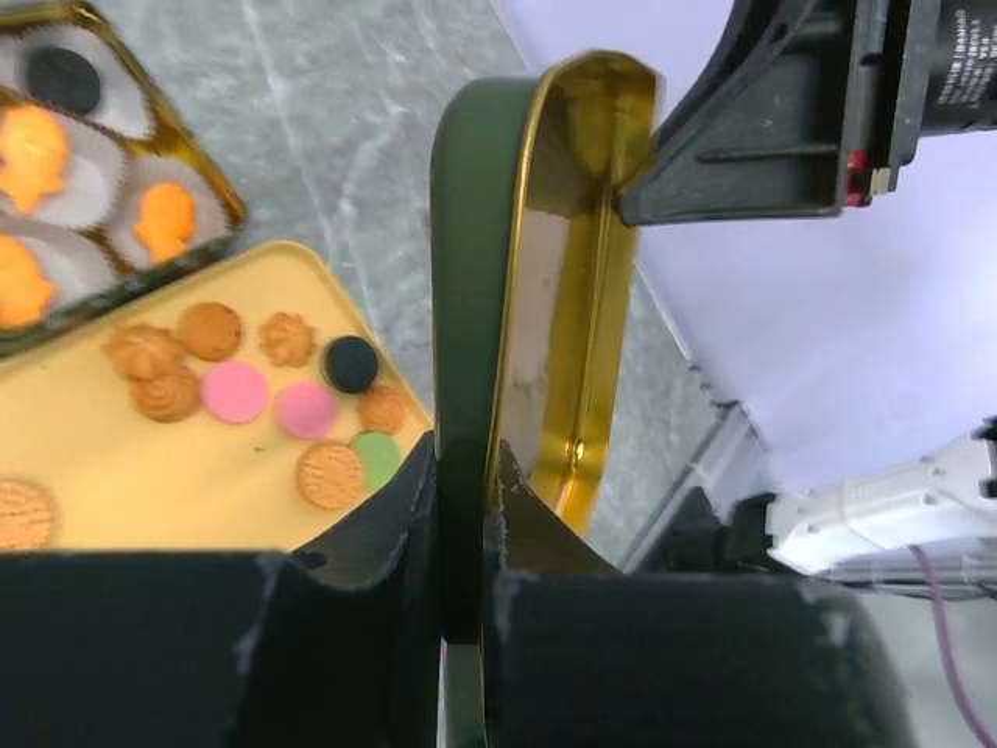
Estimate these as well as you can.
| the pink disc at [234, 385] - width (centimetres) | 4.2 |
| true distance the orange fish at [33, 136] to the pink disc at [234, 385] (centimetres) | 18.7 |
| the orange fish at [33, 136] camera distance (centimetres) | 36.0 |
